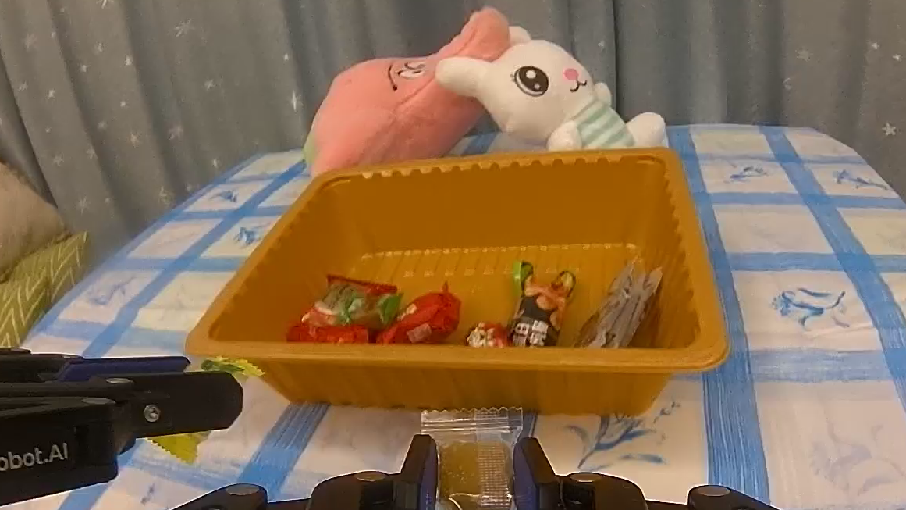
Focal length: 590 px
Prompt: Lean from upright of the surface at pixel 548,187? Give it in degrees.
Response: 11 deg

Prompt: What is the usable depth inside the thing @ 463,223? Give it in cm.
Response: 6.5 centimeters

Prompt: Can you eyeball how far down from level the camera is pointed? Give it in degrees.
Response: 29 deg

